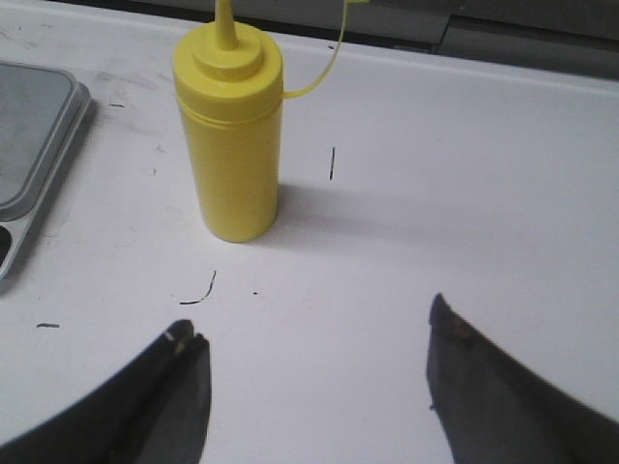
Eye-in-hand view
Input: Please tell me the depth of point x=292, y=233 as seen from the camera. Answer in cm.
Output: 39.6 centimetres.
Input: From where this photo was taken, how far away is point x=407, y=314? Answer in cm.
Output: 36.7 centimetres.
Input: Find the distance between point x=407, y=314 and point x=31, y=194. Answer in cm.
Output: 29.7 centimetres.
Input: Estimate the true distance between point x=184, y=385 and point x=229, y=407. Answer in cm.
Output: 24.7 centimetres.
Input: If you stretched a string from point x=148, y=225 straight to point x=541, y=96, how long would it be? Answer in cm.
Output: 41.3 centimetres.
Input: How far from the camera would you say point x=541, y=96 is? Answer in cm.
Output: 50.2 centimetres.
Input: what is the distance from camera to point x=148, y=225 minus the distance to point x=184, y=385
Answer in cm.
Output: 29.1 centimetres.
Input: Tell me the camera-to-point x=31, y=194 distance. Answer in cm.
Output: 35.8 centimetres.
